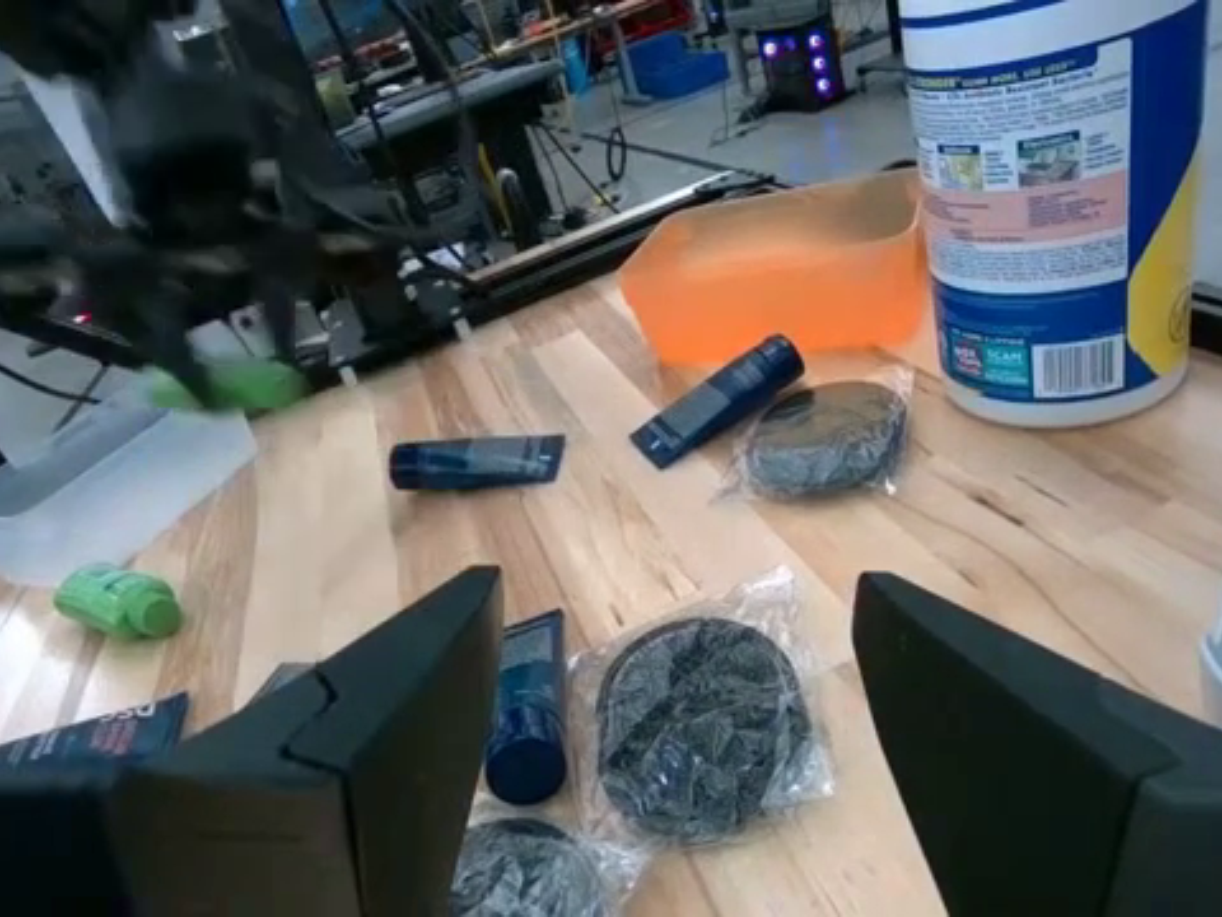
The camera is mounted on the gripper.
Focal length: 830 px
> Which way would a fan aimed from the green bottle at pixel [118, 599] at the dark navy tube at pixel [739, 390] push the air, right or left as seen by the camera?
Right
> Shifting my gaze from the green bottle at pixel [118, 599] to the dark navy tube in this shot, do my eyes move left or right?
Right
